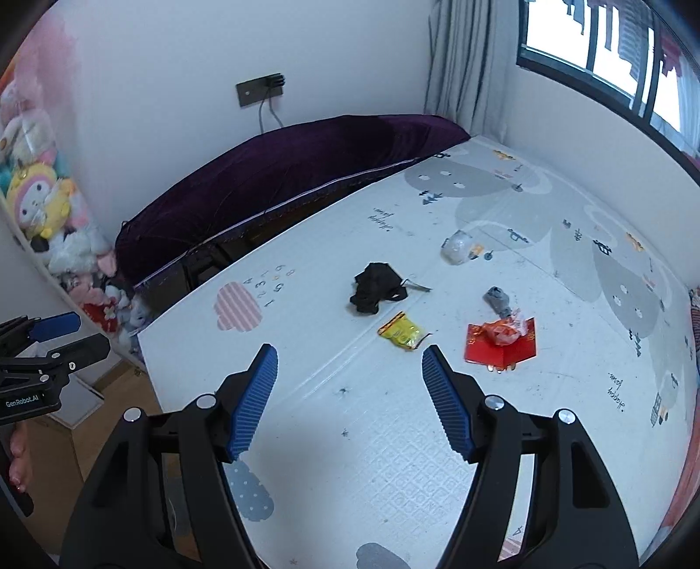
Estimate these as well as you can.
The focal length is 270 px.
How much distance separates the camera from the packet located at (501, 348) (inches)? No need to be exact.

18 inches.

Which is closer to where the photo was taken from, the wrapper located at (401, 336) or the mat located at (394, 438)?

The mat.

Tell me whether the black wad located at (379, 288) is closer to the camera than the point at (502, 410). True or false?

False.

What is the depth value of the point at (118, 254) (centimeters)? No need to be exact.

55 centimeters.

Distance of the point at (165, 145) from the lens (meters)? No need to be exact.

0.61 meters.

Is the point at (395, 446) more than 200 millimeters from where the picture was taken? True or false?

True.

